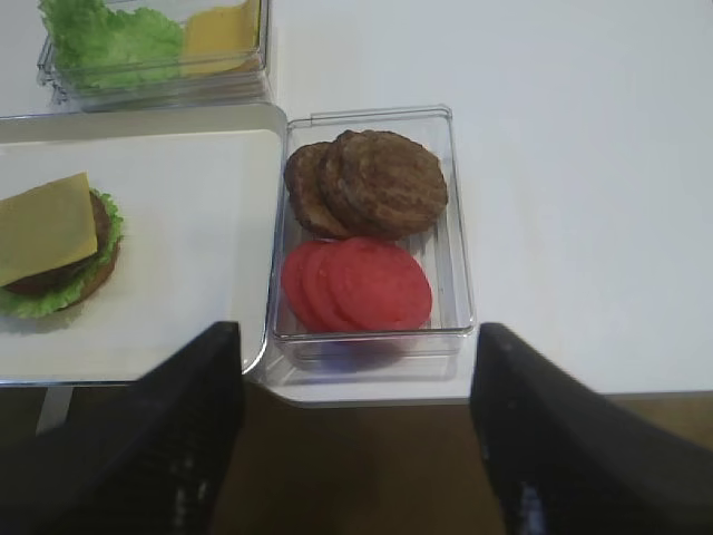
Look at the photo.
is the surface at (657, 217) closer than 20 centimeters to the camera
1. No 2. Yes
1
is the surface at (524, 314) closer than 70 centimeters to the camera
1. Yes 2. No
1
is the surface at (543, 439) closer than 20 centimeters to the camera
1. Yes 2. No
1
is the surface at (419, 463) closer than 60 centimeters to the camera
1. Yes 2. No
2
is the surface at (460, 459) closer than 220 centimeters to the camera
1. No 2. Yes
2
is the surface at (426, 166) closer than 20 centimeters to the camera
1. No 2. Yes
1
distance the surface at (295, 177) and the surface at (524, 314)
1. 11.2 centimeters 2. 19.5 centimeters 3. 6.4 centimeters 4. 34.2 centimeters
2
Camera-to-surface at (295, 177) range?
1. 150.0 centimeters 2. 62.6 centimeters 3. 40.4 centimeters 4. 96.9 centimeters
3
